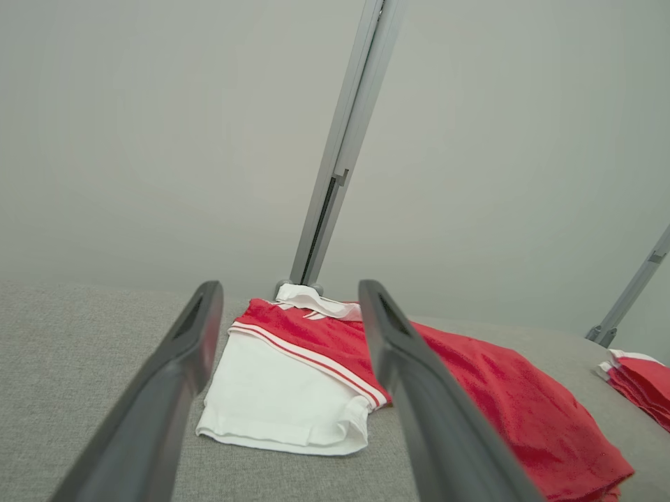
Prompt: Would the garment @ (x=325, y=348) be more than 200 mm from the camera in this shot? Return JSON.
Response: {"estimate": true}

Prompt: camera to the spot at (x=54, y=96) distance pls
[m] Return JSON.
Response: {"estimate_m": 0.494}

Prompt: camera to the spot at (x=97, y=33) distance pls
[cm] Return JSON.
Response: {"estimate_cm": 48.2}

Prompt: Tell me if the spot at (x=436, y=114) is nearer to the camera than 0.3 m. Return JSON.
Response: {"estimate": false}

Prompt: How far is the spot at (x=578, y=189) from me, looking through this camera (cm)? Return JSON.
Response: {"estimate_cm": 90.2}

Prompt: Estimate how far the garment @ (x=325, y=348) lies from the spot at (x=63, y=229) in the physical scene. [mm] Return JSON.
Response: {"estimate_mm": 567}

